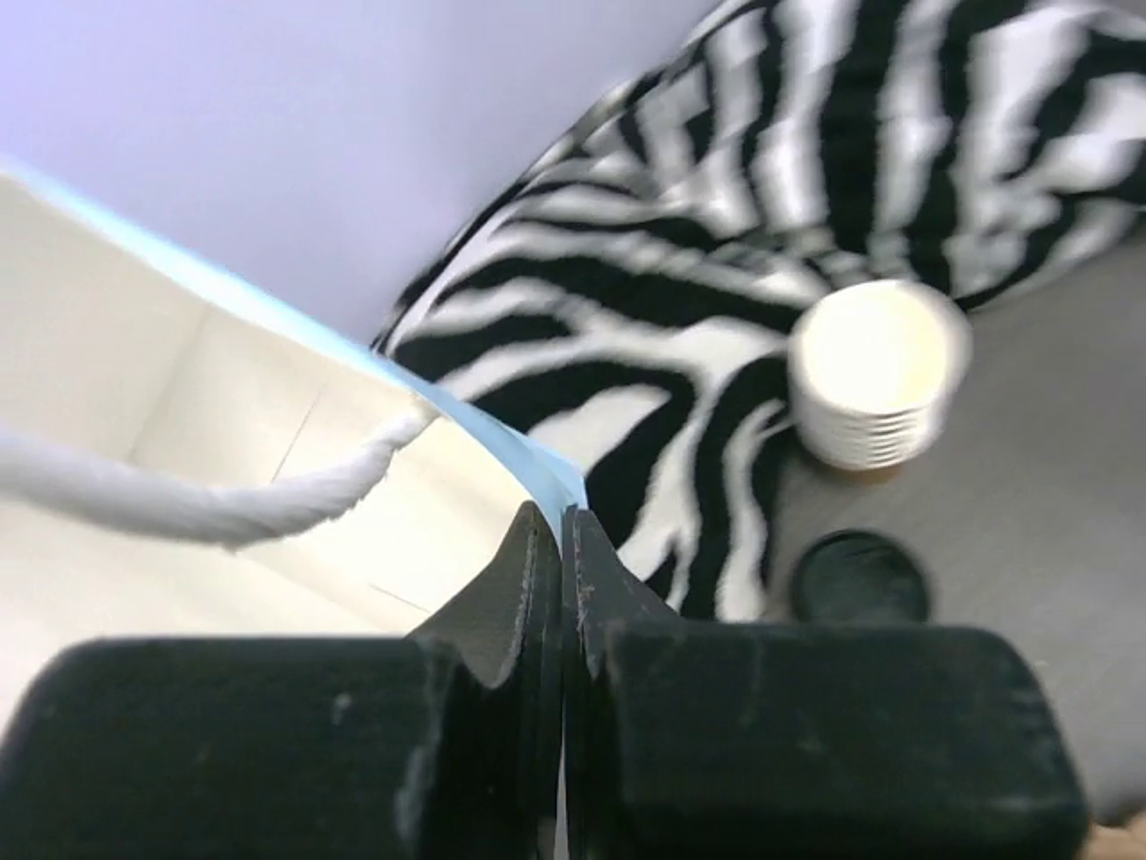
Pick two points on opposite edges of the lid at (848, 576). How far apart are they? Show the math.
True size ≈ 7.8 cm
Edge pixels: (794, 576), (924, 576)
Size in pixels = 924 − 794 = 130 px
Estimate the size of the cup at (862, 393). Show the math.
True size ≈ 13.6 cm
Edge pixels: (833, 466), (907, 282)
Size in pixels = √((907 − 833)² + (466 − 282)²) = 198 px
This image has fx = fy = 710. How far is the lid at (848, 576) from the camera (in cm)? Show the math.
Distance from the camera = focal length × true size ÷ size in pixels = 710 × 7.8 ÷ 130 = 42.6 cm
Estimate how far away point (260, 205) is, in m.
0.51
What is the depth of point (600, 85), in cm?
60.9
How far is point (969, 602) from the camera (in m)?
0.51
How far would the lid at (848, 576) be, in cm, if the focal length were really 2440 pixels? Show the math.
Distance from the camera = focal length × true size ÷ size in pixels = 2440 × 7.8 ÷ 130 = 146.4 cm
